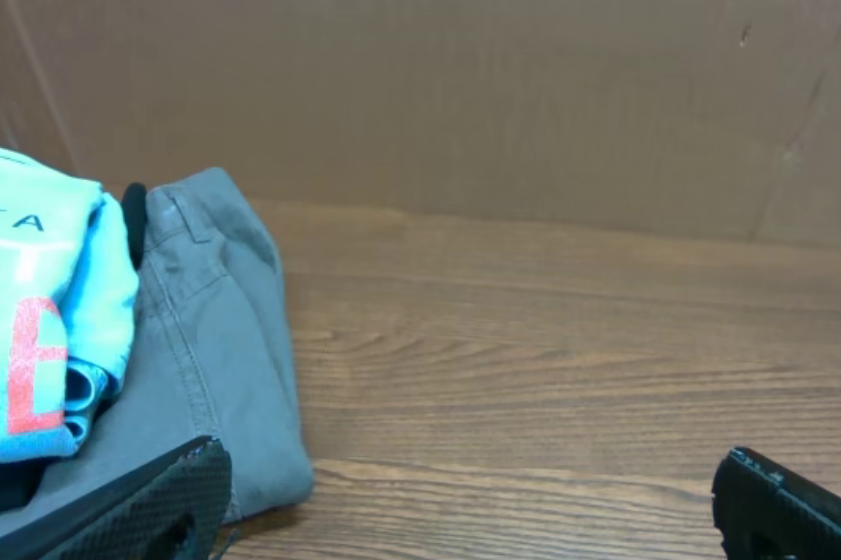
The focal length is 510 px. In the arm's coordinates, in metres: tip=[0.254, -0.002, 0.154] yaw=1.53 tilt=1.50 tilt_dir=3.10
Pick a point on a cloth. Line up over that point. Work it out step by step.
Cloth: pixel (52, 276)
Where the gripper would land: below the image
Offset right in the image ~ -0.179 m
Offset up in the image ~ 0.126 m
Image right, in the arm's axes = (cos(yaw), sin(yaw)) = (cos(1.53), sin(1.53)) = (0.041, 0.999)
Image up, in the arm's axes = (-sin(yaw), cos(yaw)) = (-0.999, 0.041)
Move = offset right * image right + offset up * image up = -0.179 * (0.041, 0.999) + 0.126 * (-0.999, 0.041) = (-0.133, -0.174) m
Target = tip + move = (0.254, -0.002) + (-0.133, -0.174) = (0.121, -0.176) m
Distance to move = sqrt((-0.133)**2 + (-0.174)**2) = 0.219 m
Lined up before the move (within 0.02 m)? 0.219 >= 0.02, so no
